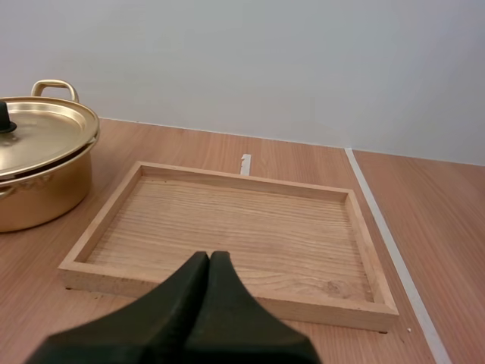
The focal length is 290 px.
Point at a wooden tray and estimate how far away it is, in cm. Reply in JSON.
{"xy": [227, 227], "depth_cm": 29.8}
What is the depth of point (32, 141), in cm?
27.0
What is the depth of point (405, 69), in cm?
40.6
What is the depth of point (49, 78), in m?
0.454
